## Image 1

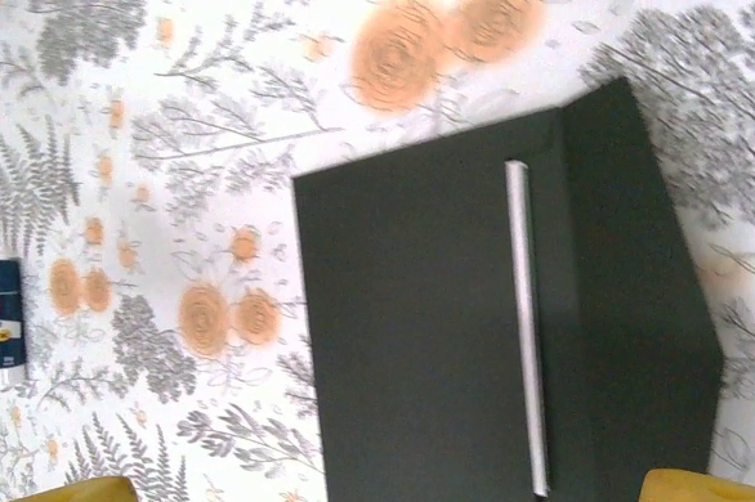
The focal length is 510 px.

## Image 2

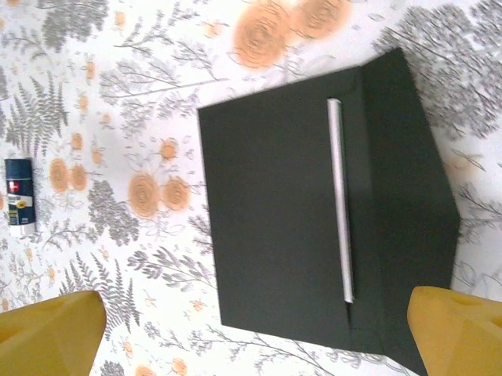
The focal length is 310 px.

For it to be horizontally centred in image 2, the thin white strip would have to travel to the left.
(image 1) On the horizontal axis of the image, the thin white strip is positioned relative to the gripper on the right.
